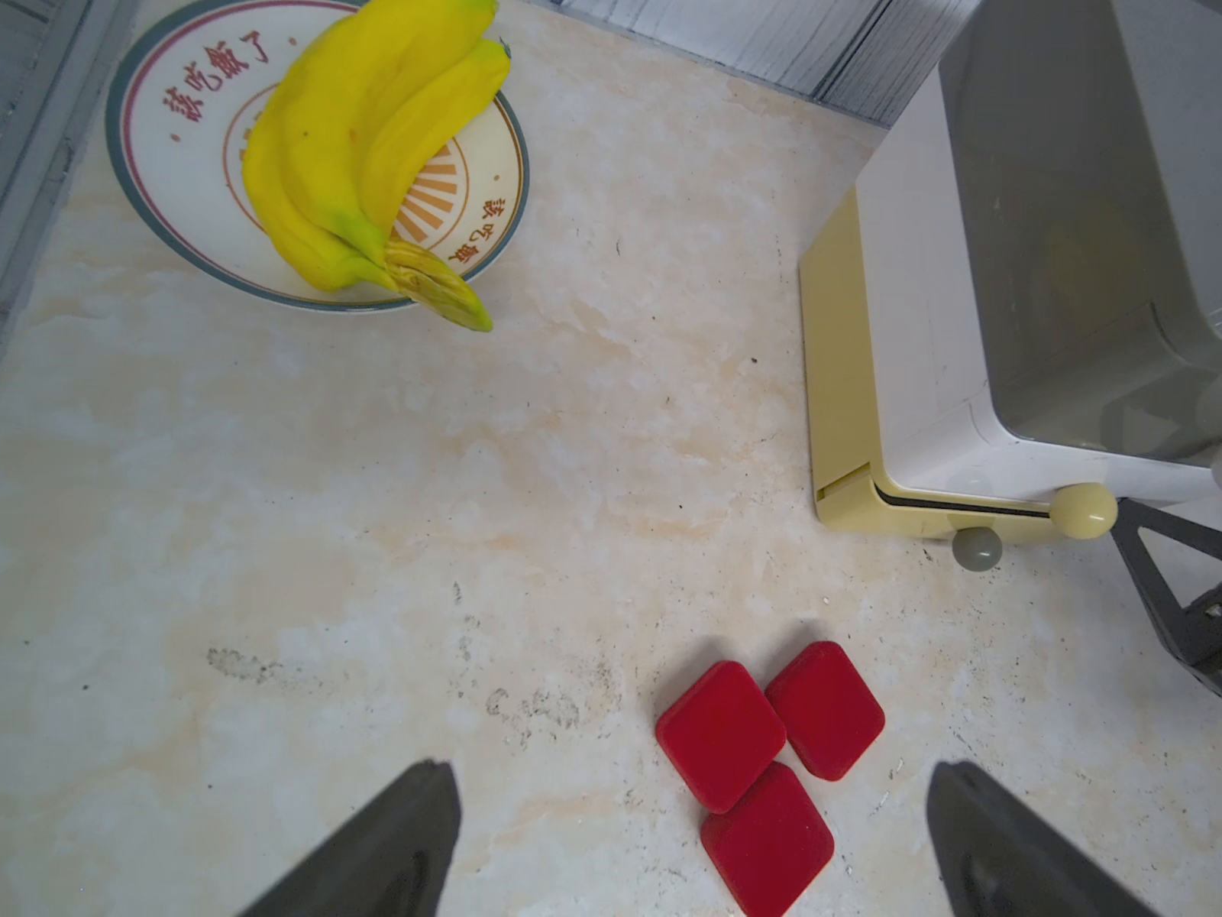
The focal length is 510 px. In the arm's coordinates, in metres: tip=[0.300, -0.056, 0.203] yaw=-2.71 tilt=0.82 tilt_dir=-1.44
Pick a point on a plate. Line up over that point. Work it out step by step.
Plate: pixel (198, 74)
Where the gripper would land: (566, 700)
Gap right in the image ≈ -0.218 m
Gap up in the image ≈ 0.303 m
Image right, in the arm's axes = (cos(yaw), sin(yaw)) = (cos(-2.71), sin(-2.71)) = (-0.908, -0.418)
Image up, in the arm's axes = (-sin(yaw), cos(yaw)) = (0.418, -0.908)
Move = gap right × image right + gap up × image up = -0.218 × (-0.908, -0.418) + 0.303 × (0.418, -0.908) = (0.325, -0.184) m
Target = tip + move = (0.300, -0.056) + (0.325, -0.184) = (0.625, -0.240) m
Distance to move = √(0.325² + (-0.184)²) = 0.373 m
Lined up already (within 0.02 m)? 0.373 ≥ 0.02, so no
